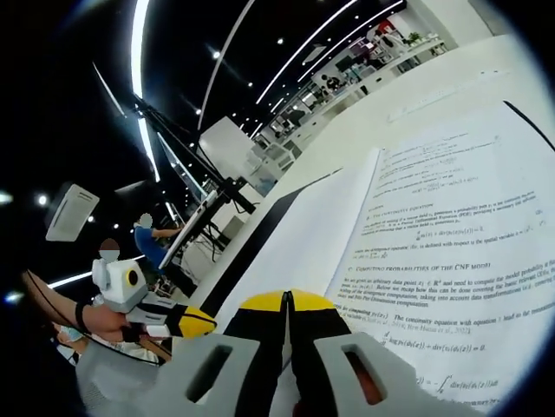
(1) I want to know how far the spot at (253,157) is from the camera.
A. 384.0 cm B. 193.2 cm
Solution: A.
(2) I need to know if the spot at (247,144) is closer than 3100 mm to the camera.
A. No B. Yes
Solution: A.
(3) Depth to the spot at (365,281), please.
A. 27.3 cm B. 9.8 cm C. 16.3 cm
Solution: B.
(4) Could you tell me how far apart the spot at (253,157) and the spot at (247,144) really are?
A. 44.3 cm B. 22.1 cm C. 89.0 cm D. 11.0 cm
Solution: C.
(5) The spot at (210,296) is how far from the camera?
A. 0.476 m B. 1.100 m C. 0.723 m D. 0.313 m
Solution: D.
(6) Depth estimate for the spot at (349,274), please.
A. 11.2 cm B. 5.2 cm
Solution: A.
